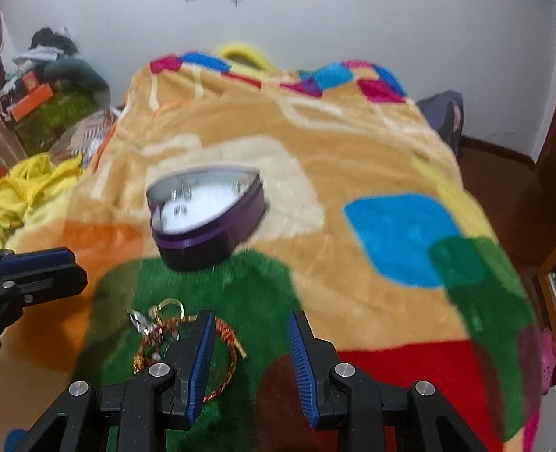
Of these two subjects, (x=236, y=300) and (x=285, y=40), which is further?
(x=285, y=40)

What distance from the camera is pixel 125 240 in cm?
21.3

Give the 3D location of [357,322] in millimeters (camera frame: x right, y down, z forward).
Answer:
(46, 53, 141)

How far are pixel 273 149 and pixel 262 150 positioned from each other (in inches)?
0.49

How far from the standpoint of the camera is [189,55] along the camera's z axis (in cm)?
63.3

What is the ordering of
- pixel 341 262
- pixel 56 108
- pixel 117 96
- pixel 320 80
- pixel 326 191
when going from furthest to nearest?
pixel 117 96
pixel 56 108
pixel 320 80
pixel 326 191
pixel 341 262

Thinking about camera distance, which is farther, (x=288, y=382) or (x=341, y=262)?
(x=341, y=262)

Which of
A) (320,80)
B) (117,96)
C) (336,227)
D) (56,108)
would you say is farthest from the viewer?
(117,96)

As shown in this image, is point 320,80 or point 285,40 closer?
point 320,80

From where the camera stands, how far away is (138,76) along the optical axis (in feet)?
1.982

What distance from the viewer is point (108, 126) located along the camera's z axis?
33.96 inches

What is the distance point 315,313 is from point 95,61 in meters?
1.974

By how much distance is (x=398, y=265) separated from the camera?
0.175 meters

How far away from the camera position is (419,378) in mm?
114

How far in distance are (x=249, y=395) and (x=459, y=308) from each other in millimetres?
144

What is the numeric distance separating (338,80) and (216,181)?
1.886 ft

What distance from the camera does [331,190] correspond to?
24.4 centimetres

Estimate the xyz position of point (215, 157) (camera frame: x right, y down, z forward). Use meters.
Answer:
(-0.072, -0.082, 0.307)

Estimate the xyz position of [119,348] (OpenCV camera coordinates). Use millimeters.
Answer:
(-101, 78, 139)

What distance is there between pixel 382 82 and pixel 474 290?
0.627 meters

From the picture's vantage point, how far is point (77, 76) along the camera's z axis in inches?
45.20

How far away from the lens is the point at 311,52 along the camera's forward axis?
4.017ft

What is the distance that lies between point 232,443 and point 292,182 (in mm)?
218
